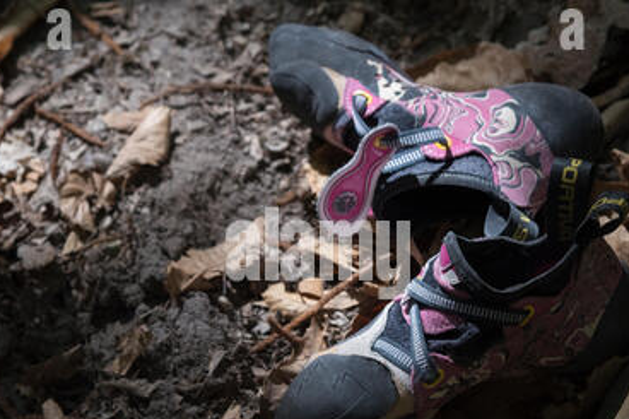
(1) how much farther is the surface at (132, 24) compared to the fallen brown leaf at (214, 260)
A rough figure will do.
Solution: 10cm
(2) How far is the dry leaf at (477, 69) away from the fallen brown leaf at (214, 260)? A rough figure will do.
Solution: 21cm
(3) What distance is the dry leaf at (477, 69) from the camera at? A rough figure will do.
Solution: 71cm
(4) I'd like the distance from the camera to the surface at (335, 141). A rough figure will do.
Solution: 70cm
